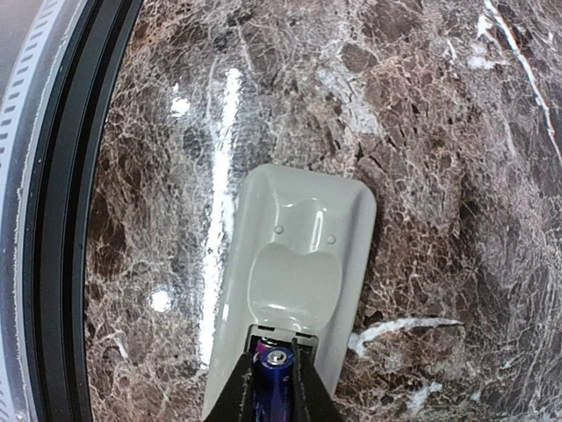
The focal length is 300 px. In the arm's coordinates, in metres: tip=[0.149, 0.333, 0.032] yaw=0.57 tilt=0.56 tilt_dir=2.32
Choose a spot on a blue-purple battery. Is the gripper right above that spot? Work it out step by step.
Blue-purple battery: pixel (274, 362)
Going straight down, the gripper lands at: (273, 364)
Offset right in the image ≈ 0.001 m
Offset up in the image ≈ 0.005 m
Image right, in the arm's axes = (cos(yaw), sin(yaw)) = (cos(0.57), sin(0.57)) = (0.842, 0.540)
Image up, in the arm's axes = (-sin(yaw), cos(yaw)) = (-0.540, 0.842)
Move = offset right × image right + offset up × image up = 0.001 × (0.842, 0.540) + 0.005 × (-0.540, 0.842) = (-0.002, 0.005) m
New position = tip + move = (0.149, 0.333) + (-0.002, 0.005) = (0.147, 0.338) m
Distance to move = √((-0.002)² + 0.005²) = 0.005 m
Lined up (within 0.02 m)? 0.005 < 0.02, so yes
